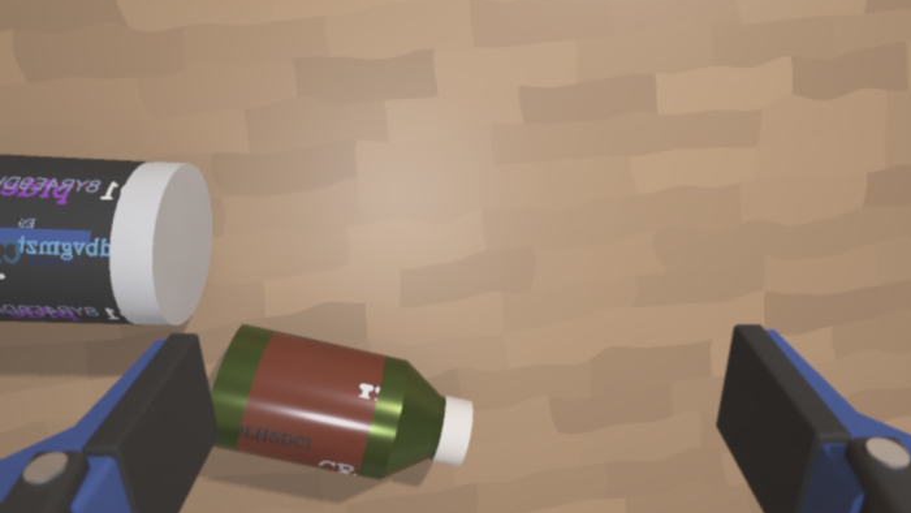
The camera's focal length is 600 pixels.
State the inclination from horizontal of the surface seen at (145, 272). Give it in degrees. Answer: 8
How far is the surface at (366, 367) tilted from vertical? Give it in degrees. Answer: 20
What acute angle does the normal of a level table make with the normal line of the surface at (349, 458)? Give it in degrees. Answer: 21
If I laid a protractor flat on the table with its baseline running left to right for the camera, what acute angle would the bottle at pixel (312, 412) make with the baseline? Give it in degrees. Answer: 15
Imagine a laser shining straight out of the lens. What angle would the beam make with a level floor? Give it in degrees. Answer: 77
